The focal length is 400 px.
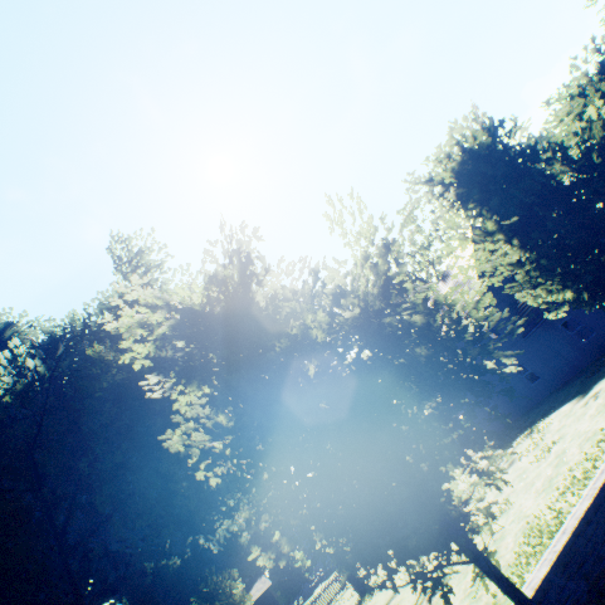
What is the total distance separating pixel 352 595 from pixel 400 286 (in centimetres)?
2647

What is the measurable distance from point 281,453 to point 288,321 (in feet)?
7.27

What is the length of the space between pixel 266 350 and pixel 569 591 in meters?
5.95

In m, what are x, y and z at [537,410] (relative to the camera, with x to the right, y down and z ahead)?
(14.19, 6.65, 23.98)

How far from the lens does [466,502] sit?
518 cm

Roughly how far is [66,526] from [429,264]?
42573 millimetres

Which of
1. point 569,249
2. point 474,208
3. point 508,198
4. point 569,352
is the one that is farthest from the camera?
point 569,352

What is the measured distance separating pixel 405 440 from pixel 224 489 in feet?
6.98

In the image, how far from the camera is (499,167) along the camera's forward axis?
28.3 feet

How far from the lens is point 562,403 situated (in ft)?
65.1

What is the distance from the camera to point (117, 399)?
21.2 metres

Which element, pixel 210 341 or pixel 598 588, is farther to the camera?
pixel 598 588

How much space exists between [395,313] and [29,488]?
60.9ft

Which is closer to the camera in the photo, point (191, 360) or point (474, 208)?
point (191, 360)

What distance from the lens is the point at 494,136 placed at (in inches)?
374

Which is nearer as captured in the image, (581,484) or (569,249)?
(569,249)

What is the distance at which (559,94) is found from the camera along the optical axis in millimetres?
13367

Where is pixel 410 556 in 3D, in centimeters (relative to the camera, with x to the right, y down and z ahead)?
(104, 245, 365)

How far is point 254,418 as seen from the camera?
460 cm

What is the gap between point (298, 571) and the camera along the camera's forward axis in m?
53.2

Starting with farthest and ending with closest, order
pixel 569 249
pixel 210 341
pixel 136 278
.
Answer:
pixel 569 249
pixel 210 341
pixel 136 278

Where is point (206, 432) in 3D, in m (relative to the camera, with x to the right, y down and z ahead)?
(-1.03, 1.41, 4.20)

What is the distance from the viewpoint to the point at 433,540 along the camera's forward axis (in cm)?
414
